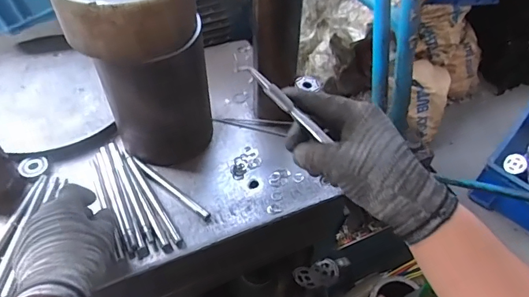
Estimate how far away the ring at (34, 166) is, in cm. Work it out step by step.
Opposite edges: (17, 167), (48, 167)
Actual size ≈ 4.2 cm
Size in the image = 48 − 17 = 31 px
Focal length ≈ 430 px
Distance from the camera = focal length × actual size / size in the image = 430 × 4.2 / 31 = 58.3 cm
